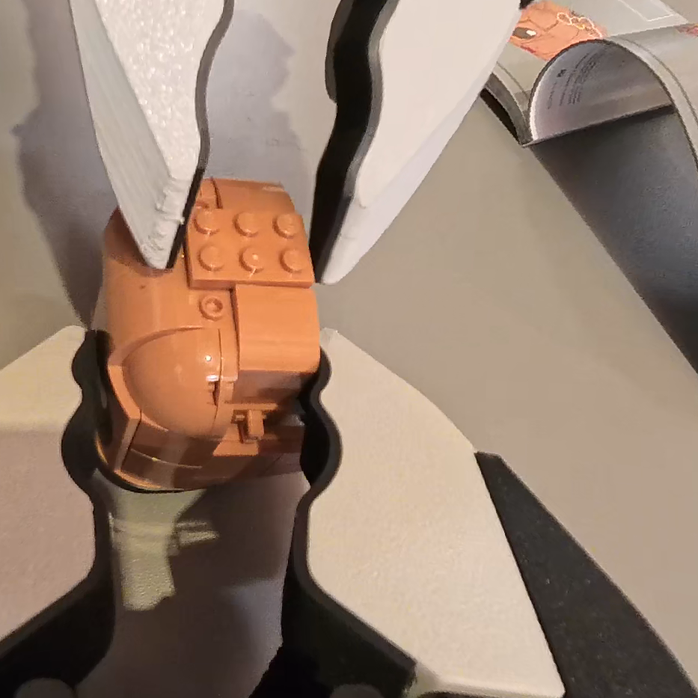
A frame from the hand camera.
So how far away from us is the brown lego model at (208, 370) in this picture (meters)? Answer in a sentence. In camera coordinates, the brown lego model at (208, 370) has a depth of 0.107 m.
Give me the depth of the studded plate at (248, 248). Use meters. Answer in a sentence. From the viewpoint of this photo, the studded plate at (248, 248) is 0.116 m away.
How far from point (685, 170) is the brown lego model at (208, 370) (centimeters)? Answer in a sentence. In the real scene, the brown lego model at (208, 370) and point (685, 170) are separated by 26.5 cm, point to point.
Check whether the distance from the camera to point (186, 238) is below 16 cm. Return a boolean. True
